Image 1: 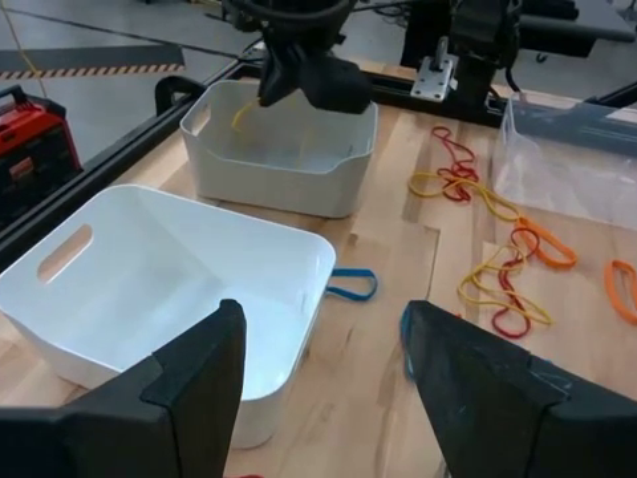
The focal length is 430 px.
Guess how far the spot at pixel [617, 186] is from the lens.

47.6 cm.

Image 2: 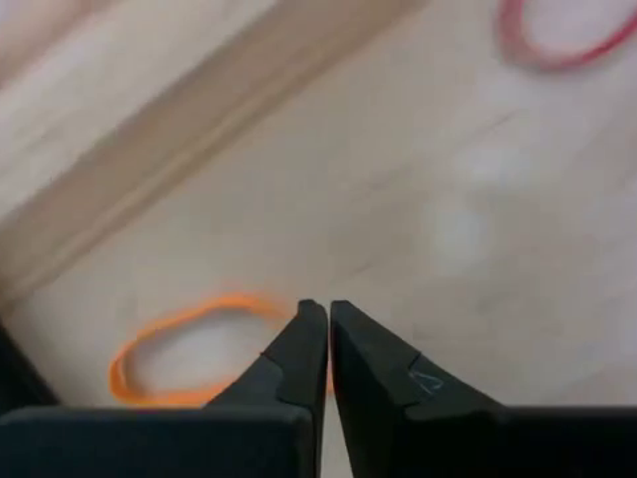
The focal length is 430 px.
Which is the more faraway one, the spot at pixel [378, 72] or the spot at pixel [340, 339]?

The spot at pixel [378, 72].

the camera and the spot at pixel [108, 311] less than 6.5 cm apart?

No.

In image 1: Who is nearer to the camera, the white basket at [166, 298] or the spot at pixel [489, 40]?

The white basket at [166, 298].

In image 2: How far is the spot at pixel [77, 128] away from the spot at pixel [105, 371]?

8.0 cm.

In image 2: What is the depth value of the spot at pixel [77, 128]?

12.4 cm.

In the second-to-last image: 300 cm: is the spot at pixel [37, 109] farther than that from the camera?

No.

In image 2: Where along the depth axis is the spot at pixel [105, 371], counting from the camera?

14.1 cm.

